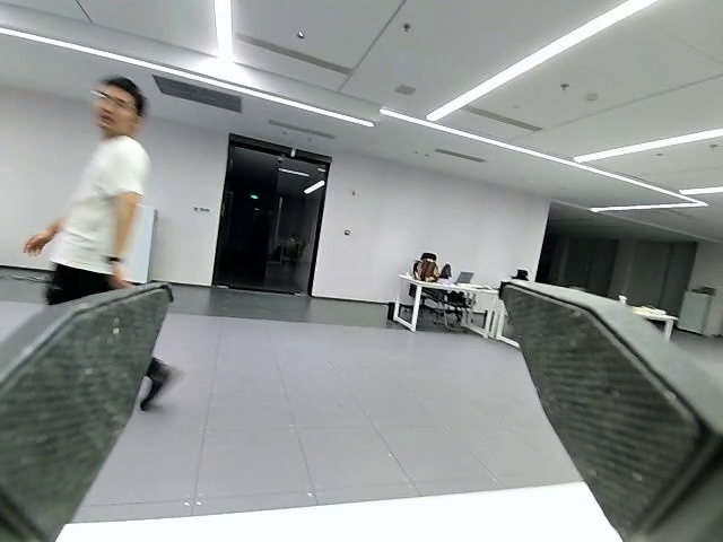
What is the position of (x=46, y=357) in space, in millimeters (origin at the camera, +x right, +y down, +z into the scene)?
(-60, 14, 66)

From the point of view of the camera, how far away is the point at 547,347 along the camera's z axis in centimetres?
8.5

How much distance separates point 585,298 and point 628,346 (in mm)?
13

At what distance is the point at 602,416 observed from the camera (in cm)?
7.3

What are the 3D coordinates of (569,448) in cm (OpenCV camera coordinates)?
(5.1, 3.9, 8.3)

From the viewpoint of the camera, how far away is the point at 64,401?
0.232ft

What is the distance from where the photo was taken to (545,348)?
0.086 m

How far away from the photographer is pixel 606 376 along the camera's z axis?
0.071 metres

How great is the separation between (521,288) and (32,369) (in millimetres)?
110

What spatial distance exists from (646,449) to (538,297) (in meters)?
0.036

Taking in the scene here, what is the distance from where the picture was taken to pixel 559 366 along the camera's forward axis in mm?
82

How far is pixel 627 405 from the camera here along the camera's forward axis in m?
0.068

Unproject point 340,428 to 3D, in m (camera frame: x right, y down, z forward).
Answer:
(-0.106, 0.785, 1.890)

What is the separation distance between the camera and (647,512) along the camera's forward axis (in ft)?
0.218

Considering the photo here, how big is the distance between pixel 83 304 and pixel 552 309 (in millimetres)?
106

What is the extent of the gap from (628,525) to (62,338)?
0.123 meters

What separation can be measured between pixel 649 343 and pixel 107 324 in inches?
4.52

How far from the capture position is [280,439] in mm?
1702
